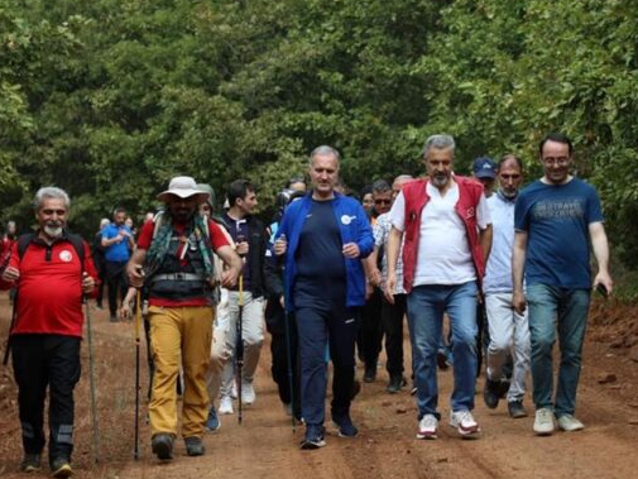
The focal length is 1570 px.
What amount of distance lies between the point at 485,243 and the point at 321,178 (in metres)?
1.28

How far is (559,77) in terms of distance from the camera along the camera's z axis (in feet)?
55.6

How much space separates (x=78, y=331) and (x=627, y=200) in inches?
250

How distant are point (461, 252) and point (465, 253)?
33 millimetres

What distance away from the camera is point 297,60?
123 ft

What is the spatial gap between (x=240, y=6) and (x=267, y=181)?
558 cm

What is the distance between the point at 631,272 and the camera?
977 inches

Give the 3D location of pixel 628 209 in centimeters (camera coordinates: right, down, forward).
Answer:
(317, -31, 1601)

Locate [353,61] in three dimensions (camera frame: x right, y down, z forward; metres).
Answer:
(0.83, -4.32, 38.11)

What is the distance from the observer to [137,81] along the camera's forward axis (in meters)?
41.5

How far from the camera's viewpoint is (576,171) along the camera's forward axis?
2020 cm

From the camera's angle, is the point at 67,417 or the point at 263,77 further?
the point at 263,77

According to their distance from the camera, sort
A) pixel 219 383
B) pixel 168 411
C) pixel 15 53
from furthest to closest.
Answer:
pixel 15 53 > pixel 219 383 > pixel 168 411

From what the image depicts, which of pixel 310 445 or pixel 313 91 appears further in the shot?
pixel 313 91

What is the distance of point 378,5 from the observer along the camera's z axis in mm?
35725

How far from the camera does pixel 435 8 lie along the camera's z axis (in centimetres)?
3573

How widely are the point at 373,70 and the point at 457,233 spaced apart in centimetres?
2500

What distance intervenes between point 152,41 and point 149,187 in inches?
169

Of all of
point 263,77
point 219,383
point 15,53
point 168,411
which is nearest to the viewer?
point 168,411

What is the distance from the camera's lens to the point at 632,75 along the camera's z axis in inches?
550

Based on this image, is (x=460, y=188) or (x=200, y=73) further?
(x=200, y=73)

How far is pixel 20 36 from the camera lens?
18960 millimetres

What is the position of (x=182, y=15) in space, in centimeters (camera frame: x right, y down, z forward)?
(-366, -600, 4228)
